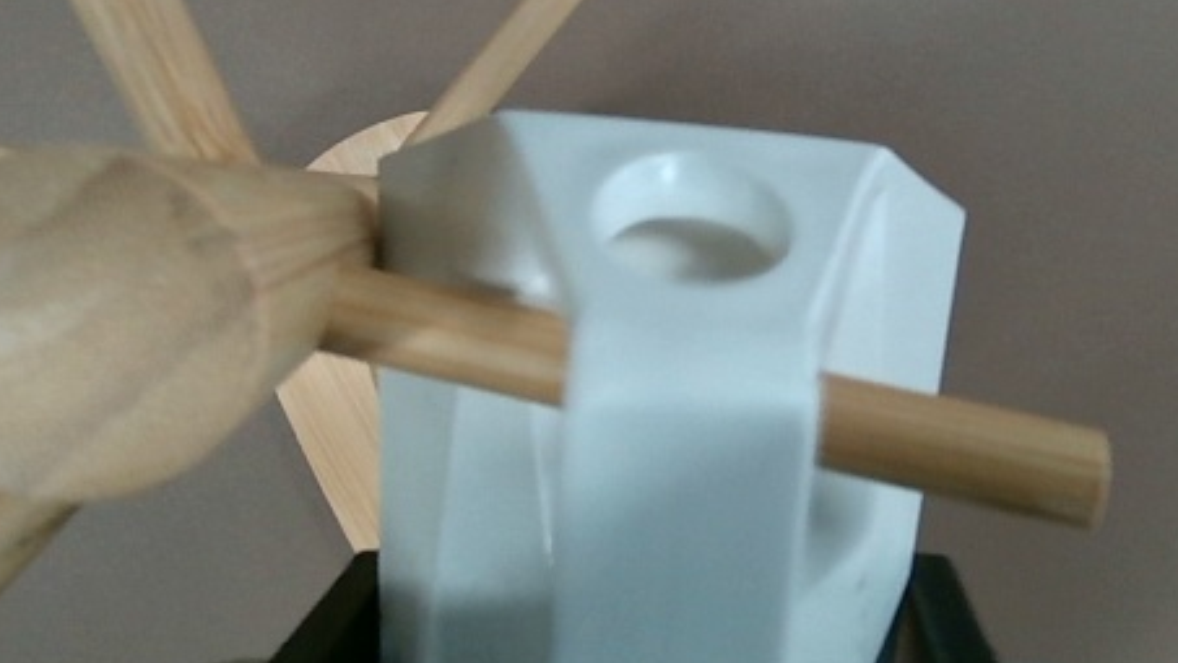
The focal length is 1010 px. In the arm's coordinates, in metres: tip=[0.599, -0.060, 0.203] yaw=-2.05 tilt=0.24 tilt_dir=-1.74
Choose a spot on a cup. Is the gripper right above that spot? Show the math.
Cup: pixel (656, 497)
Where the gripper would land: (652, 628)
Offset right in the image: about -0.010 m
Offset up in the image: about 0.040 m
Image right, in the arm's axes = (cos(yaw), sin(yaw)) = (cos(-2.05), sin(-2.05)) = (-0.461, -0.887)
Image up, in the arm's axes = (-sin(yaw), cos(yaw)) = (0.887, -0.461)
Move = offset right * image right + offset up * image up = -0.010 * (-0.461, -0.887) + 0.040 * (0.887, -0.461) = (0.040, -0.010) m
Target = tip + move = (0.599, -0.060) + (0.040, -0.010) = (0.639, -0.070) m
Distance to move = sqrt(0.040^2 + (-0.010)^2) = 0.041 m
Lined up (within 0.02 m)? 0.041 >= 0.02, so no
